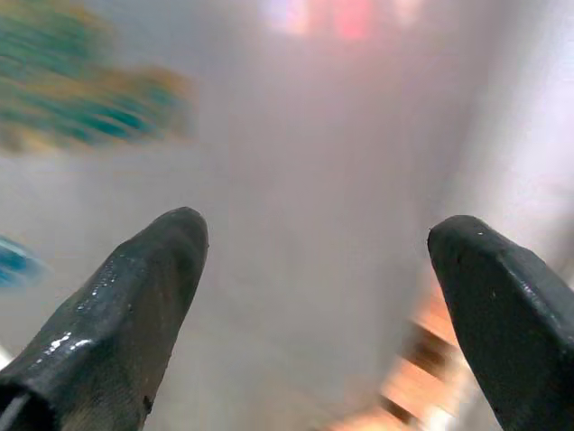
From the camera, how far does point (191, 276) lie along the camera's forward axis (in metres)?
0.09

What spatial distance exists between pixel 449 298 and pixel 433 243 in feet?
0.05

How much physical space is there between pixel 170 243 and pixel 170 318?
1.6 centimetres

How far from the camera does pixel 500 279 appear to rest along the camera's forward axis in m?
0.07

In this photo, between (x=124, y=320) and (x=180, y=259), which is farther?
(x=180, y=259)

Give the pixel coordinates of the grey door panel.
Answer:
(312,179)

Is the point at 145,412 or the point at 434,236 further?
the point at 434,236

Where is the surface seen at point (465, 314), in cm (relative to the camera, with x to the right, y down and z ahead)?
(4.1, 2.3, 8.4)

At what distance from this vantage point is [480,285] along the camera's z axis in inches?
3.04

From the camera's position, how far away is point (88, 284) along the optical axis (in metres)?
0.06

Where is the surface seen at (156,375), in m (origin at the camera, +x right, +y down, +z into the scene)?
(-0.026, 0.032, 0.074)

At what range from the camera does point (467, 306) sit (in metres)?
0.08

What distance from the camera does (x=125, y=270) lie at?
0.215 feet

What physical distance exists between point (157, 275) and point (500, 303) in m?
0.07

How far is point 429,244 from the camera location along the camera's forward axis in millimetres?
107

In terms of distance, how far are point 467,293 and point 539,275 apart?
0.02 m

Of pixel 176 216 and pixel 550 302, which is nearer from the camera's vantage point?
pixel 550 302

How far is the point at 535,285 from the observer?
65 mm
